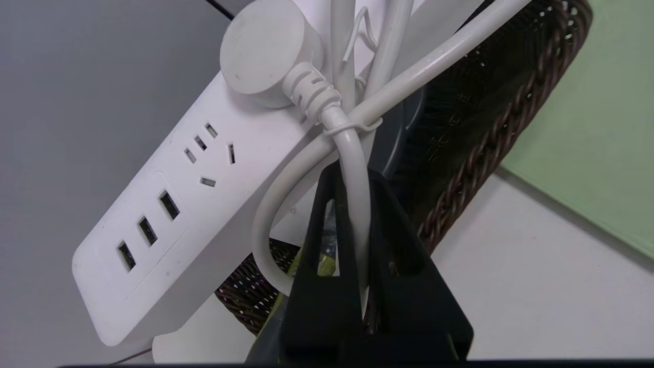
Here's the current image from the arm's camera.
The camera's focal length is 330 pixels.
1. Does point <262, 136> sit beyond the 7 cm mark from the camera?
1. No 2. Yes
2
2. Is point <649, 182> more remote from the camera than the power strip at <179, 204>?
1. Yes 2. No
1
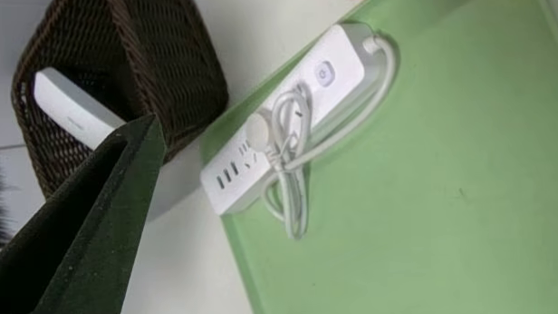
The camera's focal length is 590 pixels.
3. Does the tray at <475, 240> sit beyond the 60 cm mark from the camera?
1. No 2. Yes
1
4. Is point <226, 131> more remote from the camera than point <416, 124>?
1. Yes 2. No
1
